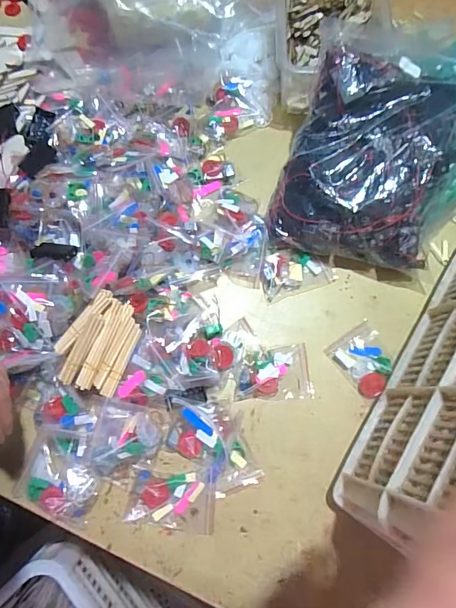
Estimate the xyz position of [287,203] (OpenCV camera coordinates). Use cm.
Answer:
(8.9, -15.7, 62.0)

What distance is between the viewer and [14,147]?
590 millimetres

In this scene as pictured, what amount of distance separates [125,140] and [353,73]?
14.10 inches

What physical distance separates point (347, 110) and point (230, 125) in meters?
0.204

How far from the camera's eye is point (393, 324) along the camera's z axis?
64.3 centimetres

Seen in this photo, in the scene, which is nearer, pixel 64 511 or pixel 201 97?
pixel 64 511

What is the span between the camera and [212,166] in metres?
0.677

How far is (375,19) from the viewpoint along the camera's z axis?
64.7cm

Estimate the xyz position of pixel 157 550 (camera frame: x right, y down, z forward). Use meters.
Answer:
(-0.092, 0.309, 0.541)

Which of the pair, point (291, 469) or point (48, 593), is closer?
point (291, 469)

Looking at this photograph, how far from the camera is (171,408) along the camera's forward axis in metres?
0.573

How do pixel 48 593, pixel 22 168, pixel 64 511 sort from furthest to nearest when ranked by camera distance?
pixel 48 593
pixel 22 168
pixel 64 511

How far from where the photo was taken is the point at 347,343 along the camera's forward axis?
0.625 m

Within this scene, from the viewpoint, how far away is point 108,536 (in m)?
0.539

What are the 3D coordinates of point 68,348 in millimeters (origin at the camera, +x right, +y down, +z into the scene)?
(-212, 57, 530)

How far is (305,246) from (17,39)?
0.660 meters

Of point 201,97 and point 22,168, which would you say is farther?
point 201,97

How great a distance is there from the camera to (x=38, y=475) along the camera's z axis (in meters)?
0.529

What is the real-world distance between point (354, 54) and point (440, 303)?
1.248 ft

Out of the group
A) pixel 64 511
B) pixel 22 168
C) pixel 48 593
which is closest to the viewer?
pixel 64 511

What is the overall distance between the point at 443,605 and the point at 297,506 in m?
0.363

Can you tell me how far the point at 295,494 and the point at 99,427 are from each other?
0.276 meters

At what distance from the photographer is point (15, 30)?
0.702m
